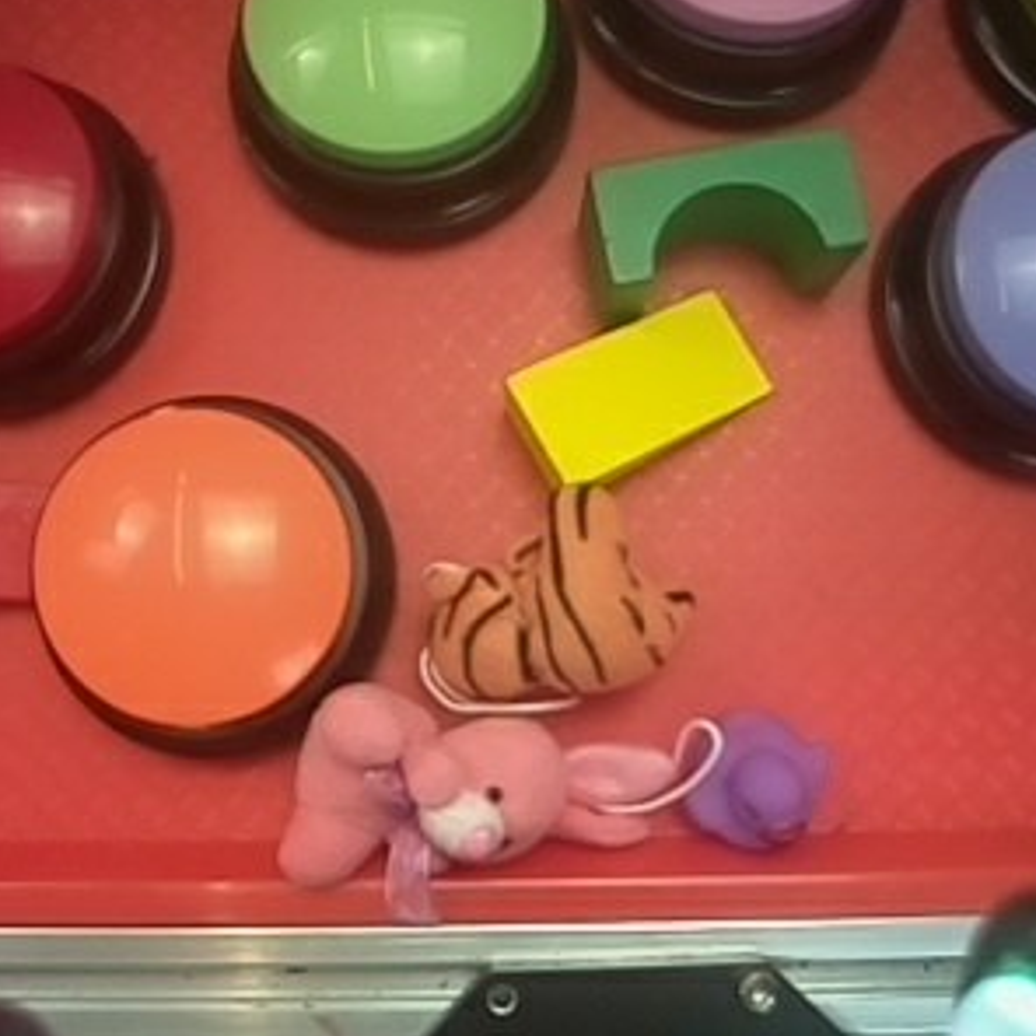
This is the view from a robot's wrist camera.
**Do you know how wide the block seen at column 638, row 386 is? Round it.**
approximately 3 centimetres

**How far away does the block seen at column 638, row 386 sit from the point where this was shot? Round it.**
approximately 27 centimetres

